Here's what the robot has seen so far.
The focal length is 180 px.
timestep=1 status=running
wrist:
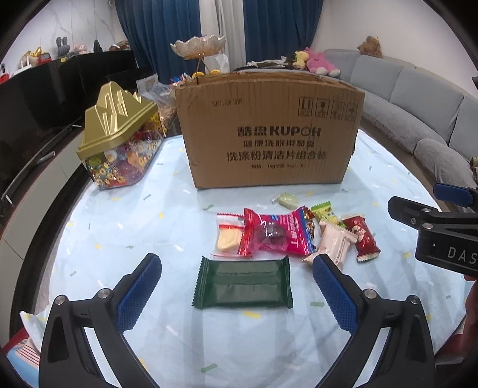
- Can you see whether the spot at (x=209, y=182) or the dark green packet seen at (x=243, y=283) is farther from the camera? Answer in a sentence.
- It's the spot at (x=209, y=182).
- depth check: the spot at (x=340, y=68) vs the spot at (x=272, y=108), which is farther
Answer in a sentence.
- The spot at (x=340, y=68) is more distant.
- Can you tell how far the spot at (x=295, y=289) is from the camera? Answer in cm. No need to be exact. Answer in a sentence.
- It's roughly 16 cm from the lens.
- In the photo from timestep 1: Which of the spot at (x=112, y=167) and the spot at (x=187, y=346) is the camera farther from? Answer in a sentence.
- The spot at (x=112, y=167), it's more distant.
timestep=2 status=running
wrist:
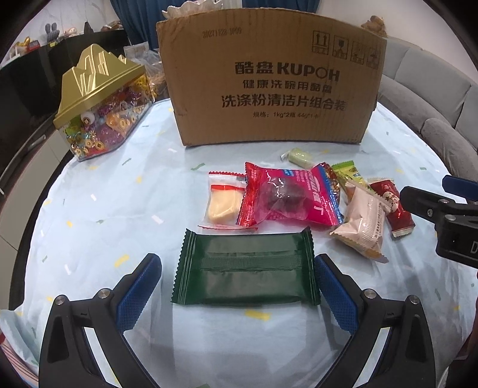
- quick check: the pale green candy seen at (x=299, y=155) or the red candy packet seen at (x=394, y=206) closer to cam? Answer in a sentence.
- Pretty sure it's the red candy packet.
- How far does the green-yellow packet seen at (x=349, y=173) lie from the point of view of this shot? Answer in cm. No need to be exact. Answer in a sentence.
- The green-yellow packet seen at (x=349, y=173) sits about 15 cm away.
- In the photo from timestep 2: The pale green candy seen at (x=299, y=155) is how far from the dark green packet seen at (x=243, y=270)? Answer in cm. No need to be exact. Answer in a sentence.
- The distance is about 12 cm.
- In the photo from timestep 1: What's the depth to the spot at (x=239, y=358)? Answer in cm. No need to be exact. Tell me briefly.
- Roughly 11 cm from the viewpoint.
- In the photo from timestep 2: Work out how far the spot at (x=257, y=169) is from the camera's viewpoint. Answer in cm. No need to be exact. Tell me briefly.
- About 14 cm from the camera.
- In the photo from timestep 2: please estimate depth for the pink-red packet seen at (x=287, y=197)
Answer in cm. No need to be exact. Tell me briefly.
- Roughly 12 cm from the viewpoint.
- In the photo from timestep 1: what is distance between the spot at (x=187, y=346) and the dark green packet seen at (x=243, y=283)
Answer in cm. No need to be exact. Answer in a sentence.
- They're about 8 cm apart.
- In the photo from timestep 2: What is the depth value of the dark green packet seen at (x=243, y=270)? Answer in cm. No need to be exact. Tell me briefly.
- Roughly 11 cm.
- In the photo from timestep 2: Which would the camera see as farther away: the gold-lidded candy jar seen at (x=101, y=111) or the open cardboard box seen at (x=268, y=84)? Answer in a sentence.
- The gold-lidded candy jar, it's more distant.
